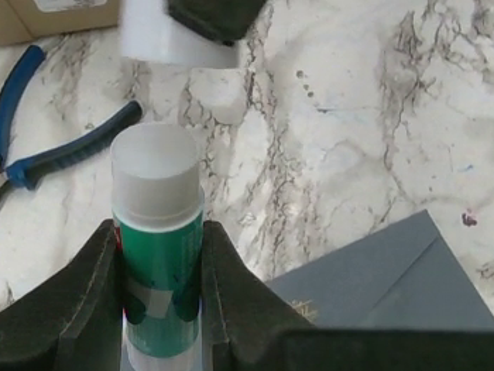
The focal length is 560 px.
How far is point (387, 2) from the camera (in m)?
0.436
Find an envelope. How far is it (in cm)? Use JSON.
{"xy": [397, 278], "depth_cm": 34.3}
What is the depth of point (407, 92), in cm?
39.9
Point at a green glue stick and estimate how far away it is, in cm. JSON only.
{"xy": [158, 199], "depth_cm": 10.6}
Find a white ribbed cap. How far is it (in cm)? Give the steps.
Location: (154, 154)
Edges: (154, 123), (158, 228)
Size in pixels = sqrt((158 - 154)^2 + (228 - 123)^2) = 105 px
Actual size: about 2.1 cm
Distance = focal length * actual size / size in pixels = 560 * 2.1 / 105 = 11.2 cm
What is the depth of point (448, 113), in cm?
38.6
